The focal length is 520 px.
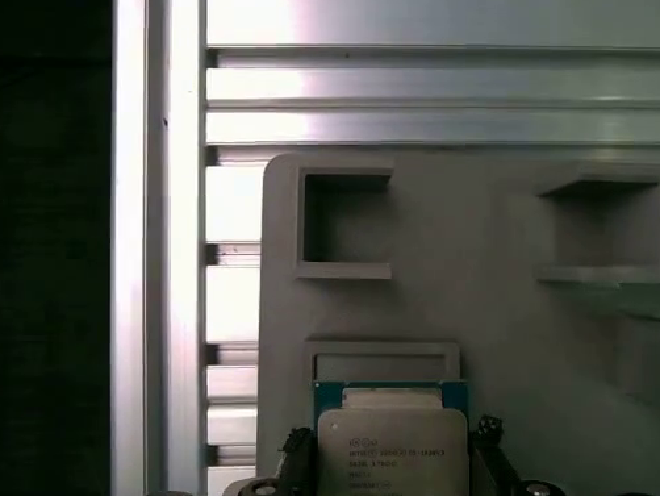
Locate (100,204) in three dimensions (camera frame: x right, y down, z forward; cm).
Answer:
(-45.8, -8.7, 106.7)

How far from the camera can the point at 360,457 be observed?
147mm

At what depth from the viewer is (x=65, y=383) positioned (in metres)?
1.057

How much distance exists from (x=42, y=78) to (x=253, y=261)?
42.44 inches

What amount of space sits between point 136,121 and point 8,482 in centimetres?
113.5

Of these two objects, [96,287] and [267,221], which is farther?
[96,287]

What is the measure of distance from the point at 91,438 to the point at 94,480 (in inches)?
3.27

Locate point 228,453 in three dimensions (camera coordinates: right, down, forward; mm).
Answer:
(-41, 82, 211)

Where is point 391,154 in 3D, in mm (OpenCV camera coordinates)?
(25, -38, 211)

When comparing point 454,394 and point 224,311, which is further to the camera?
point 224,311

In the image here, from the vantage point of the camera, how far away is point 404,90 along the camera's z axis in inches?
8.34

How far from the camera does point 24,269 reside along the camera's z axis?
3.508 feet

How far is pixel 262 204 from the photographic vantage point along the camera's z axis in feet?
0.679

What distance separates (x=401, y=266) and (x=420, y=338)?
2.9 cm

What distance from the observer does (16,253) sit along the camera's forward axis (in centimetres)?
107.1

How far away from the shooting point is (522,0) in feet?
0.689

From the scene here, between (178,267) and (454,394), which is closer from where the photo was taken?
(454,394)

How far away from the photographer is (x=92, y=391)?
1054 millimetres

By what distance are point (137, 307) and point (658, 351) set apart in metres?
0.196

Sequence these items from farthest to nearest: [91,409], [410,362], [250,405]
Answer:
[91,409]
[250,405]
[410,362]

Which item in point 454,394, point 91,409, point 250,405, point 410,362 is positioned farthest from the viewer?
point 91,409

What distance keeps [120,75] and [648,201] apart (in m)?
0.205

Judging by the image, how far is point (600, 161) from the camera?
20.9 centimetres
